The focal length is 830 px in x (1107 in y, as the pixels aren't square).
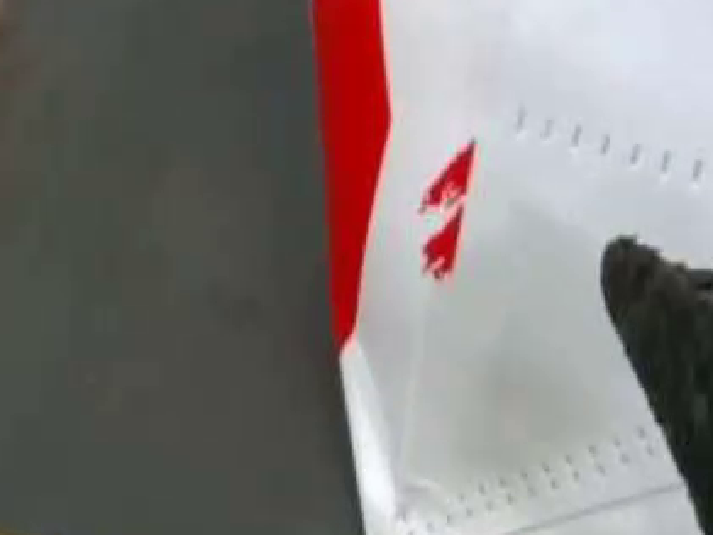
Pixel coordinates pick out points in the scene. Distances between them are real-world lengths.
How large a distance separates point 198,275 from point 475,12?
141 mm

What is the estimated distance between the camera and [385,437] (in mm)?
204

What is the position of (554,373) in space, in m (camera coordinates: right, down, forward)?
(0.039, 0.016, 0.177)

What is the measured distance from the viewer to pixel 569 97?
15.7 cm

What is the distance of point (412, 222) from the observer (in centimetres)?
17.9

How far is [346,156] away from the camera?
0.201 metres

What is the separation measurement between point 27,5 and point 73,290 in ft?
0.530

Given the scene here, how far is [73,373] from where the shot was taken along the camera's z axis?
237 mm

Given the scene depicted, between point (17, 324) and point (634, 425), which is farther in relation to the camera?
point (17, 324)

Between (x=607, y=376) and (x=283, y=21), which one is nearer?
(x=607, y=376)

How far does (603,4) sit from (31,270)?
188 mm

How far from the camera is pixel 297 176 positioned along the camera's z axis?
1.035 feet

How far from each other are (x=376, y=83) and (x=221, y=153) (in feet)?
0.485

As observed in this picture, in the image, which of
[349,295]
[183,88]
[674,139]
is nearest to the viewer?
[674,139]

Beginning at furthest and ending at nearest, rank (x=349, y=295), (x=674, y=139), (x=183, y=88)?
(x=183, y=88)
(x=349, y=295)
(x=674, y=139)

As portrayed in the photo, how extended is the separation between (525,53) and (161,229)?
0.529 feet

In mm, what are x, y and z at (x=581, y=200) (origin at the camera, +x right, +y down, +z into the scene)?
(41, -9, 163)

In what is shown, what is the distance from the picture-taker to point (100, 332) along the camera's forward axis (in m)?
0.248

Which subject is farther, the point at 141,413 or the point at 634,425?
the point at 141,413

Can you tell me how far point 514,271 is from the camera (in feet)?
0.563

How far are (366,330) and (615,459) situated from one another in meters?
0.059

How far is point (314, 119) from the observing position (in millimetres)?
342

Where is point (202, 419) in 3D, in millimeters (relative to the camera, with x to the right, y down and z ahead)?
(-44, 33, 234)
